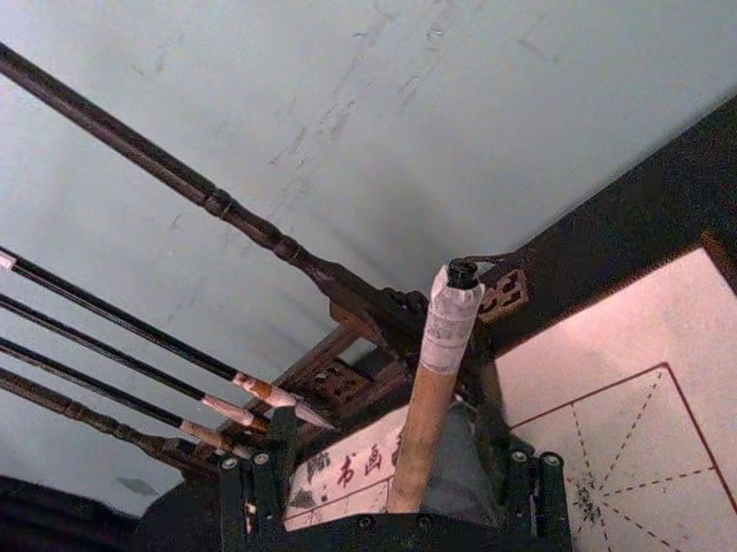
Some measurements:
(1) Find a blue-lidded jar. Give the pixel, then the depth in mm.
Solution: not in frame
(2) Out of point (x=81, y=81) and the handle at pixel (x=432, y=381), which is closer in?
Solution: the handle at pixel (x=432, y=381)
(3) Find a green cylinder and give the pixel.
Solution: green cylinder not visible
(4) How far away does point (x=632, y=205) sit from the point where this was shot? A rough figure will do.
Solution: ~281 millimeters
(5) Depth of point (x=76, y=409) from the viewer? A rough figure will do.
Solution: ~349 millimeters
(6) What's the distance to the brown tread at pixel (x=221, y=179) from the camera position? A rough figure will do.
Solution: not in view
